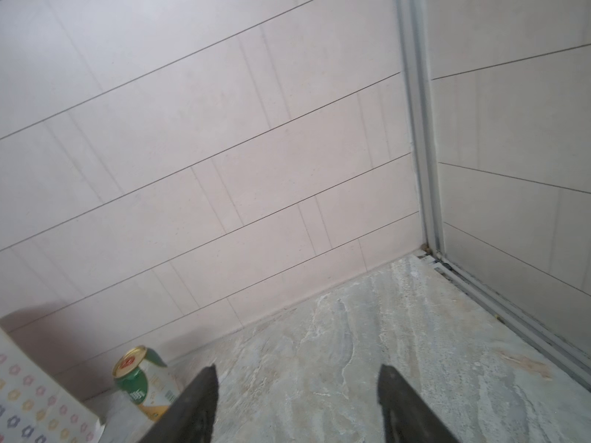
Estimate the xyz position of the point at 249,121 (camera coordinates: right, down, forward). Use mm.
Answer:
(-77, -154, 427)

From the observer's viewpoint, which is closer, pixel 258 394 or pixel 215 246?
pixel 258 394

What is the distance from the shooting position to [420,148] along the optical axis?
46.4 centimetres

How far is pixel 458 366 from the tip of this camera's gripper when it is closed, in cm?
33.5

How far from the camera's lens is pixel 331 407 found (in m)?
0.330

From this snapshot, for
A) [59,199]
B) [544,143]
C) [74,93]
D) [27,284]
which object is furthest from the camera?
[27,284]

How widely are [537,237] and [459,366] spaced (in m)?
0.185

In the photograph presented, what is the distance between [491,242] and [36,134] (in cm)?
71.9

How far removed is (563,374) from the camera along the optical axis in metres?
0.271

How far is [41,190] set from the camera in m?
0.405

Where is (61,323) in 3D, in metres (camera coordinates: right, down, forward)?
(-0.458, 0.186, 0.477)

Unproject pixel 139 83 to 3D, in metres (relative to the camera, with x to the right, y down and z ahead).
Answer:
(-0.232, -0.190, 0.385)

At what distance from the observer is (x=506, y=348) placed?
12.37 inches

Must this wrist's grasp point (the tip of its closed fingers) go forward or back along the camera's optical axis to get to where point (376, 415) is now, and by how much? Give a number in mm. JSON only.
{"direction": "forward", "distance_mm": 211}

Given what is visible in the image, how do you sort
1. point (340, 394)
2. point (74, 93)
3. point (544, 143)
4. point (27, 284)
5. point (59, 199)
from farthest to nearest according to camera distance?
point (27, 284) > point (59, 199) > point (74, 93) > point (340, 394) > point (544, 143)

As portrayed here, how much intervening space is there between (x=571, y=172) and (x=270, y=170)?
38.7 centimetres

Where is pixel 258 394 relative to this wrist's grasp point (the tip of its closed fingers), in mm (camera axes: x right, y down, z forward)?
(-60, 206, 296)

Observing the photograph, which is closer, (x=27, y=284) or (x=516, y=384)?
(x=516, y=384)

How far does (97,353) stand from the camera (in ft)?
1.675

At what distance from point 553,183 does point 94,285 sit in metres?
0.709

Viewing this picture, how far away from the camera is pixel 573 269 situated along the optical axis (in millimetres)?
285

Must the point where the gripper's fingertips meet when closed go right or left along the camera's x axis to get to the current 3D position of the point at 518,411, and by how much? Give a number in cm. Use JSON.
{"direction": "right", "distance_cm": 24.5}

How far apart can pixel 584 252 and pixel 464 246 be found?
19.5cm

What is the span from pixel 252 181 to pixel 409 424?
429 millimetres

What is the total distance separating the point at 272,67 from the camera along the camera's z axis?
40.6 centimetres

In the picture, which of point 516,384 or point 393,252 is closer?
point 516,384

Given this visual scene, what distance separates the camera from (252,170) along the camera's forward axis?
454mm
